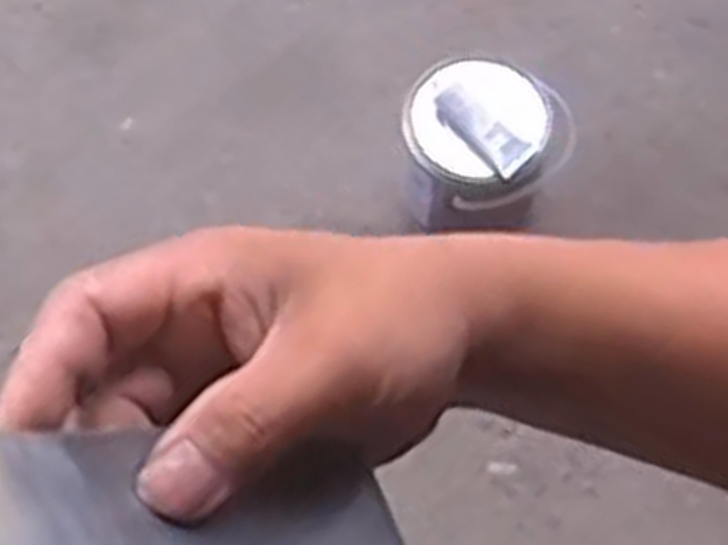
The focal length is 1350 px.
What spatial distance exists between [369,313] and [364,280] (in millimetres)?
11

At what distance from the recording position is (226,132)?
163.0 centimetres

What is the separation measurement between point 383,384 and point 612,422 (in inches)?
4.11

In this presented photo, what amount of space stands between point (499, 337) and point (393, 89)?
4.550 feet

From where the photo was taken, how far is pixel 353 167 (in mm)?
1638

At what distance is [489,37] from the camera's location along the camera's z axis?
164.9 centimetres

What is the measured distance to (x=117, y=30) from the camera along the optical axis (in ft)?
5.792

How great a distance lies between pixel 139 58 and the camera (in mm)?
1633

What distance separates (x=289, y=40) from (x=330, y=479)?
4.797ft

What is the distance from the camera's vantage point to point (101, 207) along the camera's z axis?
161.6cm

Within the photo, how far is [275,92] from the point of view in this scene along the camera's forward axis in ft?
5.525

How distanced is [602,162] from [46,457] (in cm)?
132.0

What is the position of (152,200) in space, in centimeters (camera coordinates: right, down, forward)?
(-25.6, -8.7, 162.4)

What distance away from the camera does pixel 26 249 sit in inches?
62.80

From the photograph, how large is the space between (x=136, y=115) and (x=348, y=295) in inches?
52.02

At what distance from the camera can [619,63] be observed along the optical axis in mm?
1660

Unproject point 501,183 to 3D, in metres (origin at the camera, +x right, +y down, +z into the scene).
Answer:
(0.145, -0.095, 1.431)

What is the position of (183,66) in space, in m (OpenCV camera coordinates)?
(-0.220, -0.251, 1.634)
